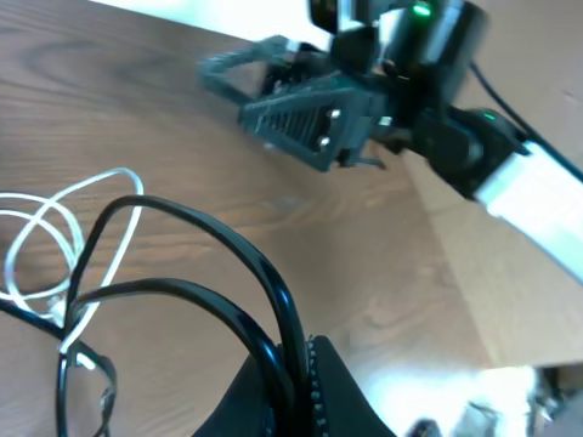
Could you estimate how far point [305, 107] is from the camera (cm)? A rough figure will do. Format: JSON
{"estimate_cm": 25}
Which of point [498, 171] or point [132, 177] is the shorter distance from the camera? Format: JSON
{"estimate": "point [498, 171]"}
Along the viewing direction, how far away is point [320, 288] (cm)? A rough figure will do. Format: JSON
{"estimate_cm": 61}
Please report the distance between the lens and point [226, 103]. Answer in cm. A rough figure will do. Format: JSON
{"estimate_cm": 61}
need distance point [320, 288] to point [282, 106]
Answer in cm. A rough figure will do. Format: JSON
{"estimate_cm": 41}
